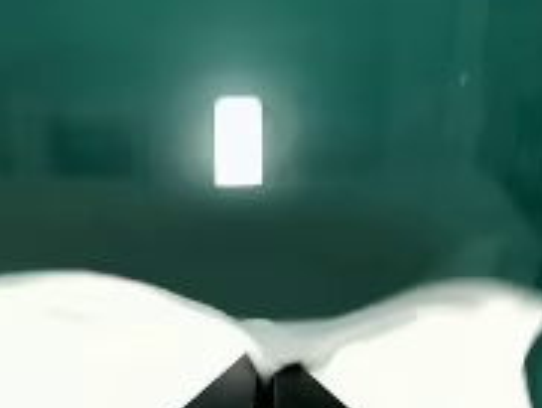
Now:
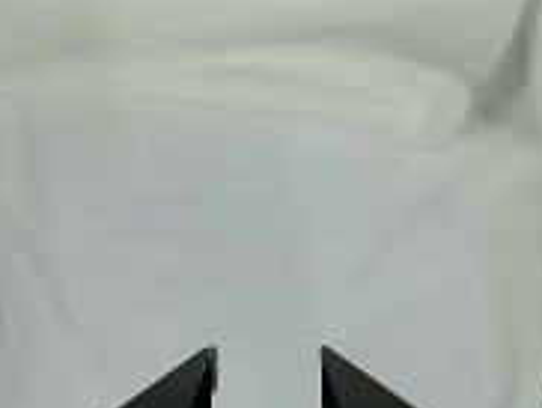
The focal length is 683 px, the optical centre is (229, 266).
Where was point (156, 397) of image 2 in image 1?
on the gripper
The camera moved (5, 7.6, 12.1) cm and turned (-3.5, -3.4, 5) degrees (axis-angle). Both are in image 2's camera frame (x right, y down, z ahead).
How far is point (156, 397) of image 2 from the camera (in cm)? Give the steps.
Same point in image 1: it moves with the camera, so can't triangulate
Estimated depth ≈ 13.5 cm
